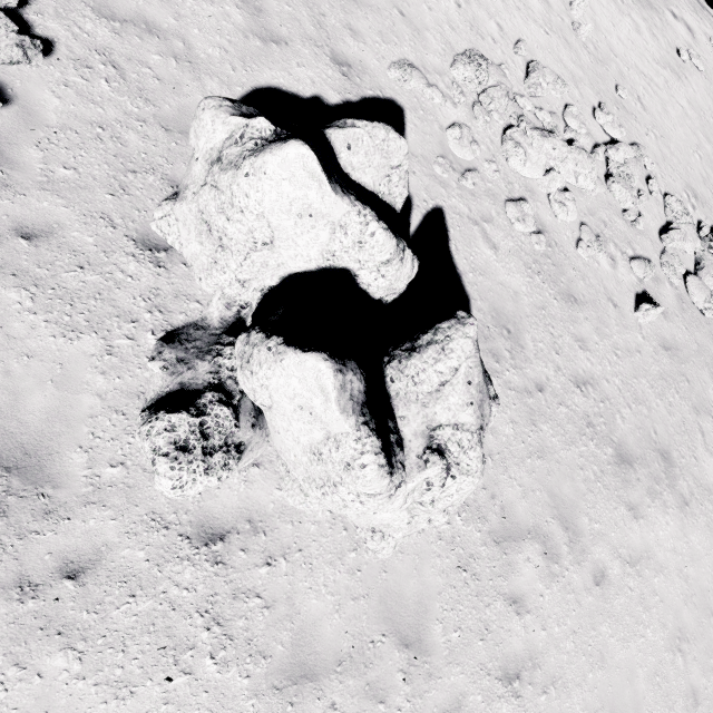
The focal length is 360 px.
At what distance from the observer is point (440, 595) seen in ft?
19.5

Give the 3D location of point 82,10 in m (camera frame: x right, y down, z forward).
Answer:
(-4.36, -5.52, 5.69)

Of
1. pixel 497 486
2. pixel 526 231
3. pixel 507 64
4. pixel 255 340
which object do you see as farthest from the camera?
pixel 507 64

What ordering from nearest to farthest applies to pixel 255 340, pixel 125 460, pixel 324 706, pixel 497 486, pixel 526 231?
pixel 255 340
pixel 125 460
pixel 324 706
pixel 497 486
pixel 526 231

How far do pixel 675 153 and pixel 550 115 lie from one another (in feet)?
22.7

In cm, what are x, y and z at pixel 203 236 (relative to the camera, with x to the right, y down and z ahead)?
(-220, -172, 512)

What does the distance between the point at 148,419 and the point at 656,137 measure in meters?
18.4

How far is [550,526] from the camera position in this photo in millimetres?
7324

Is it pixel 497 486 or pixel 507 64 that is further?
pixel 507 64

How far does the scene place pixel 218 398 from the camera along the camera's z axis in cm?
454

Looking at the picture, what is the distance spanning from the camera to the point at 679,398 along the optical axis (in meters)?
10.3

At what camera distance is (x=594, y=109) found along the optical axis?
1191cm

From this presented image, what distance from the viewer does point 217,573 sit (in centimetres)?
457

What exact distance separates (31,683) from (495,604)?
6494 millimetres

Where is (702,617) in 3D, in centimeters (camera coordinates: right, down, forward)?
(861, 650, 888)

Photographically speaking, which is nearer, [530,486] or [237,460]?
[237,460]

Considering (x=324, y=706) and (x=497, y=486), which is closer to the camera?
(x=324, y=706)

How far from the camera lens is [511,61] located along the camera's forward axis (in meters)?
10.7

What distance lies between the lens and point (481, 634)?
612cm

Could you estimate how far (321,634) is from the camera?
497cm

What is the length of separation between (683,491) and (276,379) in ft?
38.5

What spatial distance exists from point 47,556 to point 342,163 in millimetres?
5771

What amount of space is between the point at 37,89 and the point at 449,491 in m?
7.94
